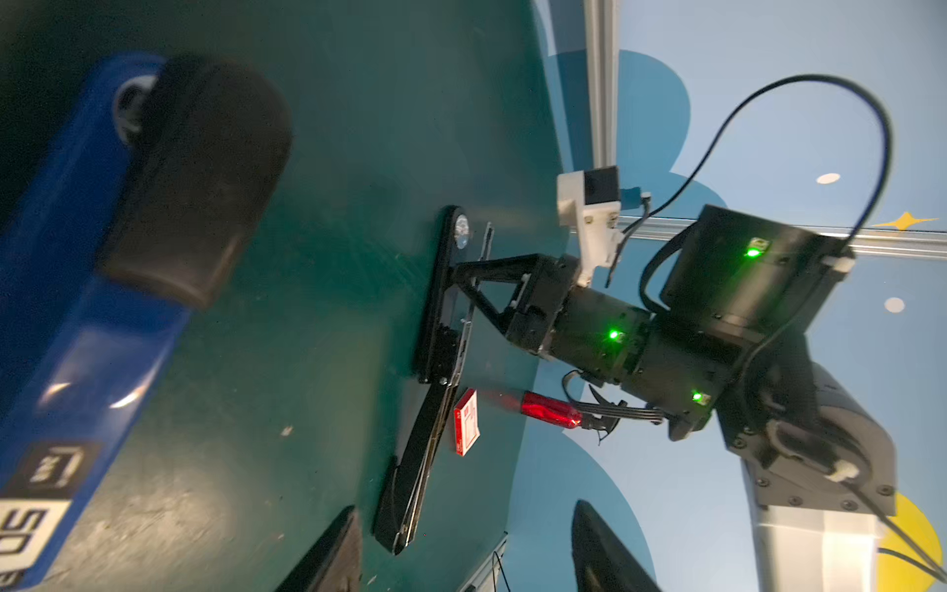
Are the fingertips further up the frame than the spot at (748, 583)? yes
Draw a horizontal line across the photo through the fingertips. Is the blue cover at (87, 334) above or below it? above
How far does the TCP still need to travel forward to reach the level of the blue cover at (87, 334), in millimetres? 8
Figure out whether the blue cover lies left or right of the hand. left
